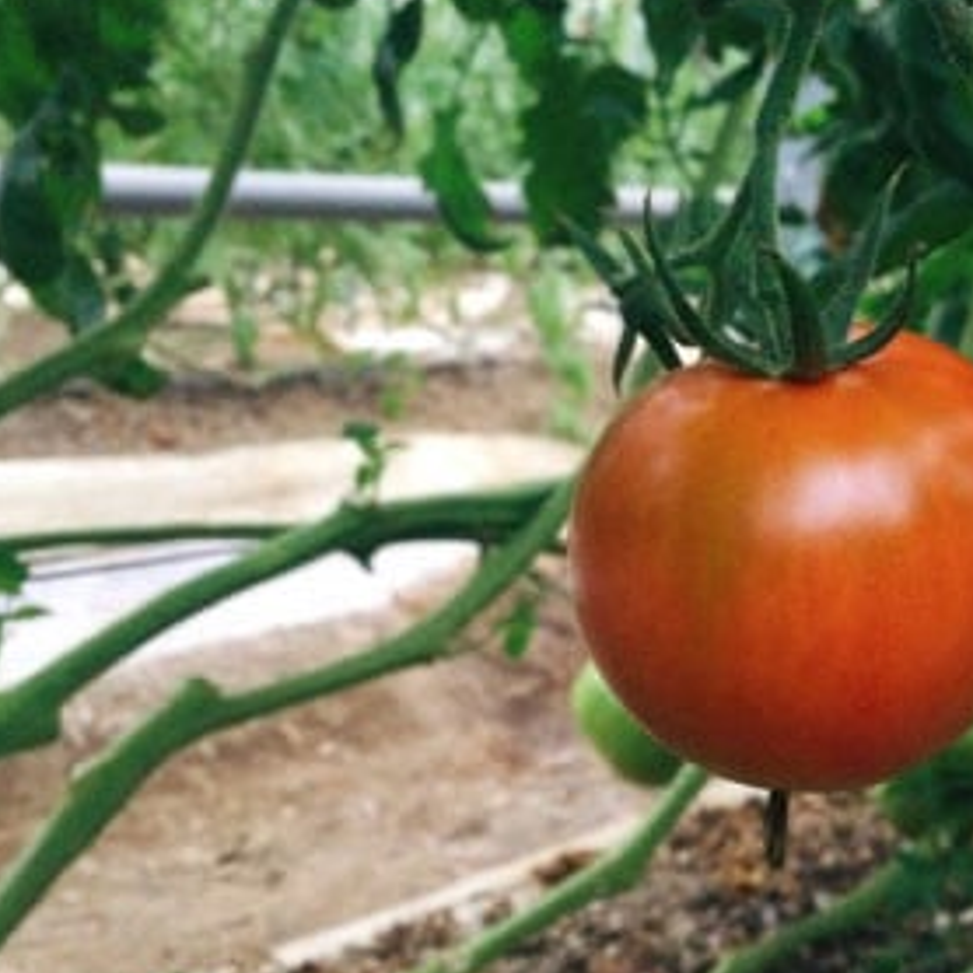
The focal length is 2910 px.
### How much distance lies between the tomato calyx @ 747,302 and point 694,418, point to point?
Roughly 2.5 cm in a straight line.

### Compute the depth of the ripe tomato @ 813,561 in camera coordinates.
About 44.4 cm.

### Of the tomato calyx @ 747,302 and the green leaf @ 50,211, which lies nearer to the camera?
The nearer one is the tomato calyx.

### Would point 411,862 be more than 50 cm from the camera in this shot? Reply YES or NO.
YES

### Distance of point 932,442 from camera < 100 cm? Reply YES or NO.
YES

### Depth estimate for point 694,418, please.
Somewhere near 45.0 cm.

